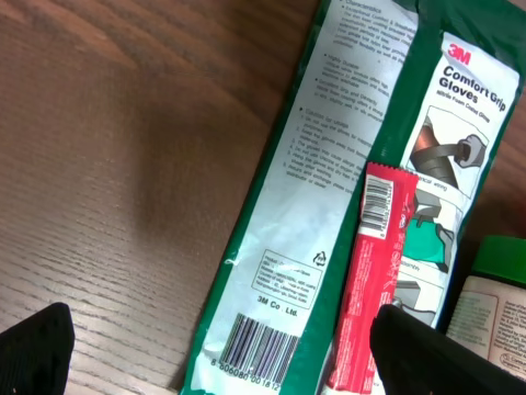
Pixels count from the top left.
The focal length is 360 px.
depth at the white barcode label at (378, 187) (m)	0.19
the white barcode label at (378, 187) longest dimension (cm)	3
